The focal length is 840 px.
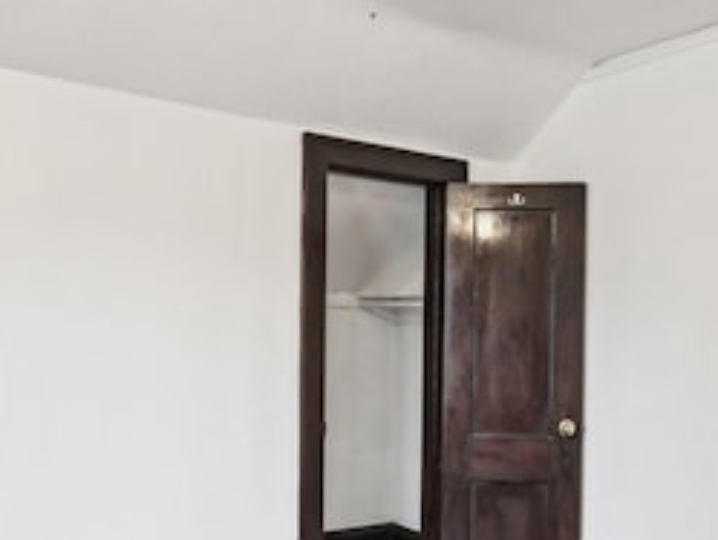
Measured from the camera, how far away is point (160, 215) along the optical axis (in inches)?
134

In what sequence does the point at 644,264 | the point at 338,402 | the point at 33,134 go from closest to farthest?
1. the point at 33,134
2. the point at 644,264
3. the point at 338,402

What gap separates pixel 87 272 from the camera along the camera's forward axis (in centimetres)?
322

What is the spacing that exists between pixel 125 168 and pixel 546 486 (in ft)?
7.73

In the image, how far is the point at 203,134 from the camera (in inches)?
138

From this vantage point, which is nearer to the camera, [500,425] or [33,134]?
[33,134]

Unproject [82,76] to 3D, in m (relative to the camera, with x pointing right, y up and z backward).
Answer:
(-1.02, 0.70, -3.22)

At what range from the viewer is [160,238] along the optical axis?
134 inches

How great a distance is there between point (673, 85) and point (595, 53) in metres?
0.38

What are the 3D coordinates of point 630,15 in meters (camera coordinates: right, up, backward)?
(1.07, 0.98, -3.37)

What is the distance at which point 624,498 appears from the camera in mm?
3679

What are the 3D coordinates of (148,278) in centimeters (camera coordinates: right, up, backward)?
(-83, -5, -335)

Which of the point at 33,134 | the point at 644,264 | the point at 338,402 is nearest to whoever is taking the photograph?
the point at 33,134

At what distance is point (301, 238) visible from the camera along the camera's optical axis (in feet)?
12.2

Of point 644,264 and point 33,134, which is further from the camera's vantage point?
point 644,264

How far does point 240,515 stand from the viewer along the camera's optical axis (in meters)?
3.48

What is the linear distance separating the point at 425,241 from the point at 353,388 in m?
1.27

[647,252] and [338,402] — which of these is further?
[338,402]

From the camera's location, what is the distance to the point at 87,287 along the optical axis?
3.22 metres

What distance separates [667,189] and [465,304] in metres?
1.05

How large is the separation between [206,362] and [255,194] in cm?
74

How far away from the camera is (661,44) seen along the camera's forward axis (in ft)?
12.0

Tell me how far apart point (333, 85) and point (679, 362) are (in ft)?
6.11
